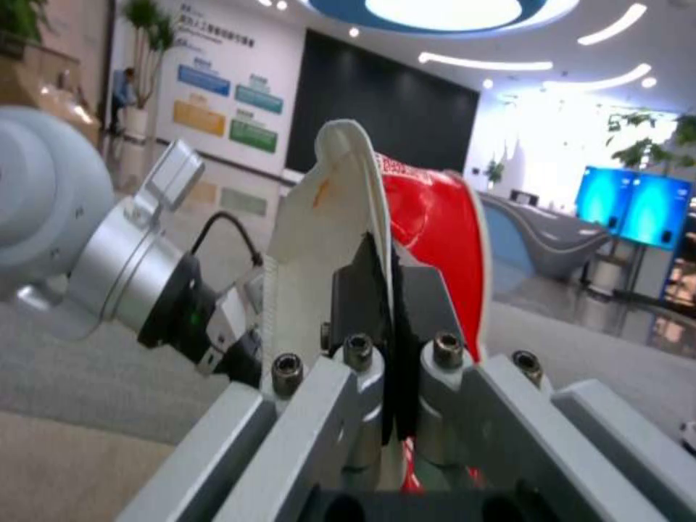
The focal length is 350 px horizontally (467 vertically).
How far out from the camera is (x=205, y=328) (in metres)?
0.35

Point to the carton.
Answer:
[428,217]
